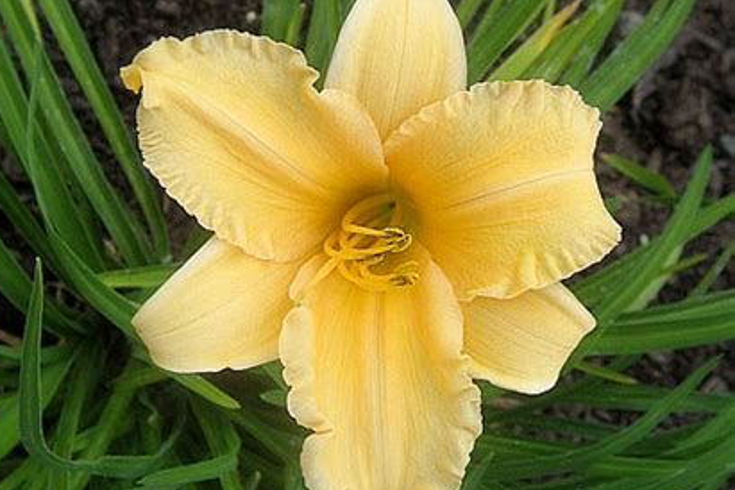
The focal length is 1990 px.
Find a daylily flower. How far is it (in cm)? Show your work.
Location: (371, 235)
Endpoints: (274, 42), (473, 444)
Size in pixels = √((473 - 274)² + (444 - 42)²) = 449 px
Actual size ≈ 9.9 cm
Distance = focal length × actual size / size in pixels = 1990 × 9.9 / 449 = 43.9 cm
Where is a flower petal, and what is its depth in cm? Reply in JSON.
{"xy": [380, 394], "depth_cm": 44.1}
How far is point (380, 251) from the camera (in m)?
0.447
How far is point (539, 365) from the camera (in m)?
0.445
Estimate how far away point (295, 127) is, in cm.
43.5
